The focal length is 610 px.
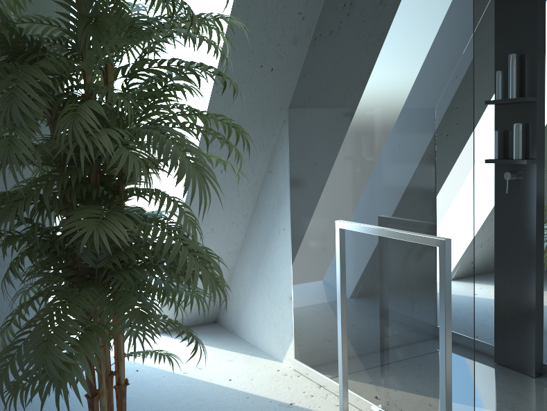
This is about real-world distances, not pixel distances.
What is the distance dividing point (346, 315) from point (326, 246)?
0.33m

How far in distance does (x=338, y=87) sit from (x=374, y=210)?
1.89 feet

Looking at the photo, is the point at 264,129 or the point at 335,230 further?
the point at 264,129

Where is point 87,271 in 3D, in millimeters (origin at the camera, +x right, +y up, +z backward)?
(-565, -200, -1857)

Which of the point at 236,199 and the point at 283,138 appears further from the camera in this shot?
the point at 236,199

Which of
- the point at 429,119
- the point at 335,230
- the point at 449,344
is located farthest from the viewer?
the point at 335,230

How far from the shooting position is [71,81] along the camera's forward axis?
5.65 feet

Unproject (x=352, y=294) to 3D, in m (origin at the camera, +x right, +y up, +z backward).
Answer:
(0.35, -0.39, -2.75)

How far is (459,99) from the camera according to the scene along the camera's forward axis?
2110 mm

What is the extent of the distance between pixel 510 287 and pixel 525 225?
34 cm

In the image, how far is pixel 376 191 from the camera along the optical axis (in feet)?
8.35

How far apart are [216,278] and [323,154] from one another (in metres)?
1.32

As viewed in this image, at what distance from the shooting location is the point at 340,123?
107 inches

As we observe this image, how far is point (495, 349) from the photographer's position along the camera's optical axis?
328cm

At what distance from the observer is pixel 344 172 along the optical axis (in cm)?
273

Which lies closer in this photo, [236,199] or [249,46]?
[249,46]

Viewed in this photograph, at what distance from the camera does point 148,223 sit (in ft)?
5.44

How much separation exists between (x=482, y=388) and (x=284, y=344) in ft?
3.33

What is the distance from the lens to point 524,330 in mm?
3112

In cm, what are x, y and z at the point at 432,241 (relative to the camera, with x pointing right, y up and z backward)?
(54, -12, -210)

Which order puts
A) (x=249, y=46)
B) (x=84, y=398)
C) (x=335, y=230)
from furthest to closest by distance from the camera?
(x=84, y=398) → (x=249, y=46) → (x=335, y=230)

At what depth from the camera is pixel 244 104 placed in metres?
2.98

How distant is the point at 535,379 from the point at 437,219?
4.39 feet
